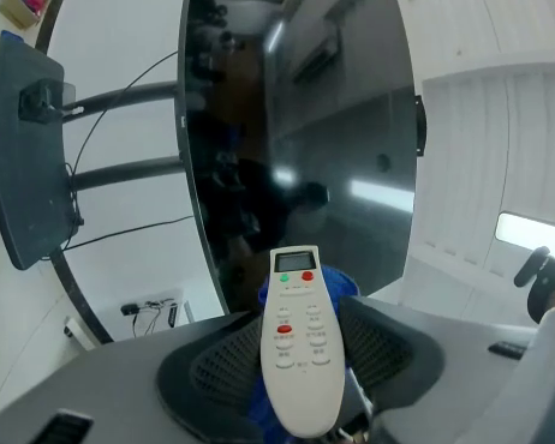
Operator: Which object has the greater depth, pixel column 395, row 133 or pixel column 180, row 317?
(a) pixel column 180, row 317 (b) pixel column 395, row 133
Robot: (a) pixel column 180, row 317
Operator: Does pixel column 373, row 93 or pixel column 440, row 184 sit farther from the camera?
(a) pixel column 440, row 184 (b) pixel column 373, row 93
Robot: (a) pixel column 440, row 184
Operator: between pixel column 434, row 69 and pixel column 249, row 247 which is further from camera
(a) pixel column 434, row 69 (b) pixel column 249, row 247
Robot: (a) pixel column 434, row 69
Operator: Pixel column 246, row 273 is how far from the camera?
(a) 31.7 centimeters (b) 15.7 centimeters (c) 45.2 centimeters (d) 22.3 centimeters
Robot: (c) 45.2 centimeters
